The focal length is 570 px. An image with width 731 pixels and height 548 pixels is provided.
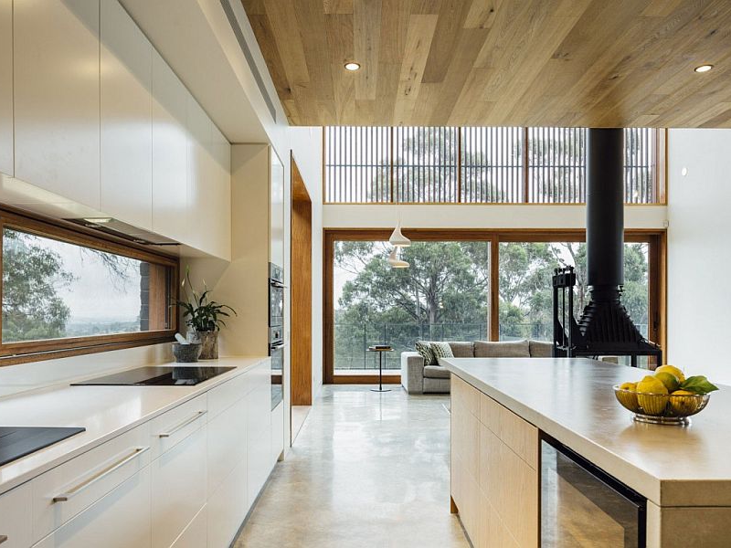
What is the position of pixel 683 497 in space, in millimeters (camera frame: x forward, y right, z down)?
(1009, 566, 397)

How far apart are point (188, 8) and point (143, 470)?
5.20 ft

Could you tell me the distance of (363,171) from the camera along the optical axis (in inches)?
342

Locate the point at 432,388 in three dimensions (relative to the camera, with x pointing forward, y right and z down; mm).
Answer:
(7518, 886, 1513)

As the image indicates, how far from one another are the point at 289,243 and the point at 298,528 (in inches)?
94.0

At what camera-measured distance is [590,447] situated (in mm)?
1289

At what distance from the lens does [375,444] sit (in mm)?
4839

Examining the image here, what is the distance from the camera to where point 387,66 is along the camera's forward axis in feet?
10.5

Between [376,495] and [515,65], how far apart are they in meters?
2.68

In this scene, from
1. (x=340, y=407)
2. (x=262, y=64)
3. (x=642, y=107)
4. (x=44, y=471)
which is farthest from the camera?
(x=340, y=407)

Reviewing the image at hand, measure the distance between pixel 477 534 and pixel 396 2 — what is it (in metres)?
2.36

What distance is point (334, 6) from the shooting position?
8.38 feet

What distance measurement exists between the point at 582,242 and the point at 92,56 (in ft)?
26.3

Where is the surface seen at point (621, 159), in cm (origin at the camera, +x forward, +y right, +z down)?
(521, 235, -105)

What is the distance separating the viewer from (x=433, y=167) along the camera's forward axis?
8.70 metres

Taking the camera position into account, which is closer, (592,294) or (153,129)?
(153,129)

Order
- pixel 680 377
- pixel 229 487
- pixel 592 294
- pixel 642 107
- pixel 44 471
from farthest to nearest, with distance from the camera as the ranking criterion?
1. pixel 592 294
2. pixel 642 107
3. pixel 229 487
4. pixel 680 377
5. pixel 44 471

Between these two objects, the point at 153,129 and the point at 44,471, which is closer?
the point at 44,471

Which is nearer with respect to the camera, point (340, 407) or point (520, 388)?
point (520, 388)

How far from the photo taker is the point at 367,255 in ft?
28.4

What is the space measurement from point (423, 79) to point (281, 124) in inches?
50.2

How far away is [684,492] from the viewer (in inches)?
39.8

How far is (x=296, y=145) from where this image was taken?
17.6 feet
